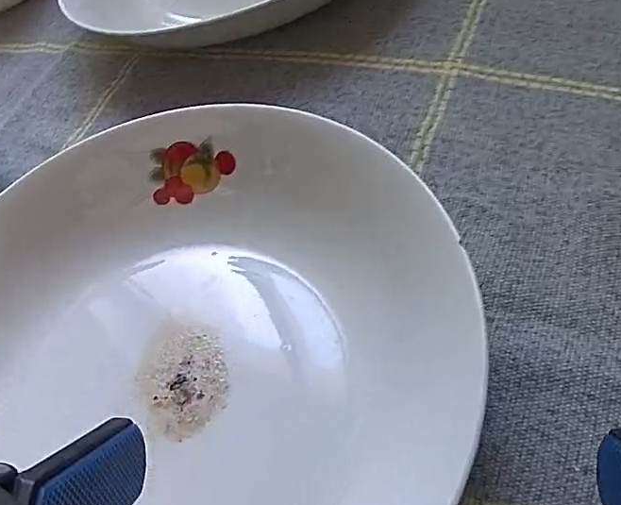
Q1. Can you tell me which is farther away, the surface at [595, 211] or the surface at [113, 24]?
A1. surface at [113, 24]

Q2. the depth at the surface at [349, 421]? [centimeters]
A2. 17.2

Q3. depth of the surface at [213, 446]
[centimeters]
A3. 18.0

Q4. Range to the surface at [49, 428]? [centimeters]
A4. 19.6

